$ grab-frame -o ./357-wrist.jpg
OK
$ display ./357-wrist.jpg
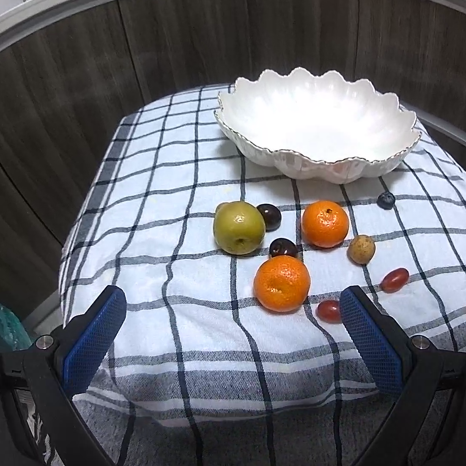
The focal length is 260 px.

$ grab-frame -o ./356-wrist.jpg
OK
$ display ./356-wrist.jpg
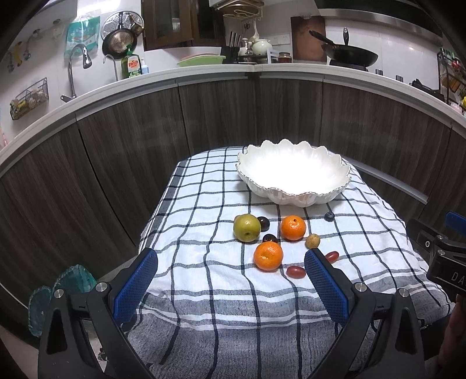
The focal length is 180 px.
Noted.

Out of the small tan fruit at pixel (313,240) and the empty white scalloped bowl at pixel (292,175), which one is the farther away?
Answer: The empty white scalloped bowl
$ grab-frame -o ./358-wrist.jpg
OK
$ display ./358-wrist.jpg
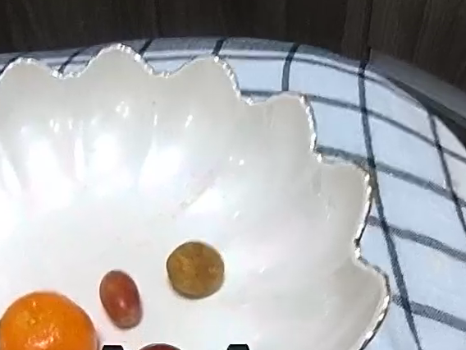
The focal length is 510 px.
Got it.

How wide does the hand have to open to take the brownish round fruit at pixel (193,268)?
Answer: 2.8 cm
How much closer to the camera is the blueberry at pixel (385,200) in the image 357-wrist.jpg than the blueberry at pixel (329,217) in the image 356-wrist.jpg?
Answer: 6.3 cm
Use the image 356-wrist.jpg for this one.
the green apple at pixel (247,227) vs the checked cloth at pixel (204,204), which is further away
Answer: The checked cloth
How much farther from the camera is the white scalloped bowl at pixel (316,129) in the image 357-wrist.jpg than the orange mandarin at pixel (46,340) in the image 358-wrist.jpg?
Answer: 17.4 cm
